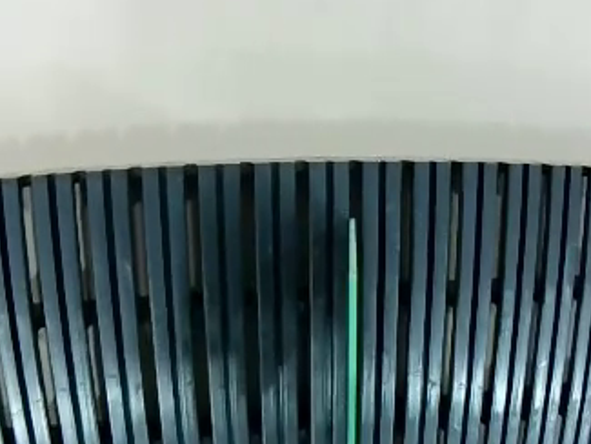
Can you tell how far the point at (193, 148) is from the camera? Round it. Roughly 0.20 m.
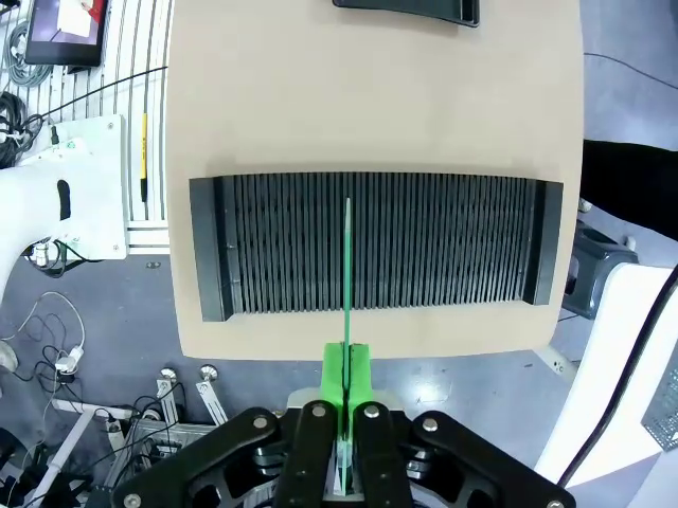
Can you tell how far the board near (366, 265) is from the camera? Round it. Roughly 0.48 m.
